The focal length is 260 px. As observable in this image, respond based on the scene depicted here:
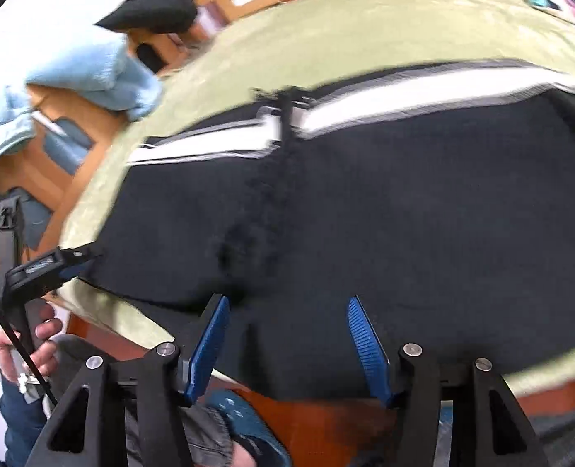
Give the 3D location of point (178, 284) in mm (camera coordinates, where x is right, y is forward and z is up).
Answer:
(-88, 190, -41)

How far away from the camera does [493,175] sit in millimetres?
126

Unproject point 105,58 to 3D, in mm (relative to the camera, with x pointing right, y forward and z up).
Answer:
(-492, 434, 474)

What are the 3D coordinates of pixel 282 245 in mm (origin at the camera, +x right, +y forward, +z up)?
(-3, 176, -9)

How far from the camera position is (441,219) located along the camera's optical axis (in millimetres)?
135

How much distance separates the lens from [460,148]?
0.146 m

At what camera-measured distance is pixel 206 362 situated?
7.8cm

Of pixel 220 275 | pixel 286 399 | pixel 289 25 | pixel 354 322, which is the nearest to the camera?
pixel 354 322

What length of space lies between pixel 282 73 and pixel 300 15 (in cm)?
50.5

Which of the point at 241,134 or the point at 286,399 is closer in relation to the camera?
the point at 286,399

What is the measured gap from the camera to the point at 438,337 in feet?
0.353

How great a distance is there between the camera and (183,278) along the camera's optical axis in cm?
19.1

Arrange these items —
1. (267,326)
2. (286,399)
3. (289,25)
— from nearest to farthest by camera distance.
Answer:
(286,399)
(267,326)
(289,25)

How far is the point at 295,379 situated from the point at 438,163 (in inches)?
6.60

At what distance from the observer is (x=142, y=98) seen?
60.0cm

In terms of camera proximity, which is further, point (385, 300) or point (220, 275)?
point (220, 275)

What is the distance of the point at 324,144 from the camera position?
20.5 centimetres

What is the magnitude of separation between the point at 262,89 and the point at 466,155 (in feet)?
1.017

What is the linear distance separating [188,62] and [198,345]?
115.8 centimetres

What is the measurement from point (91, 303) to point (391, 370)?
362 mm

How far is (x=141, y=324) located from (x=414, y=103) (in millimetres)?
322

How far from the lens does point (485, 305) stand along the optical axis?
10.1 cm
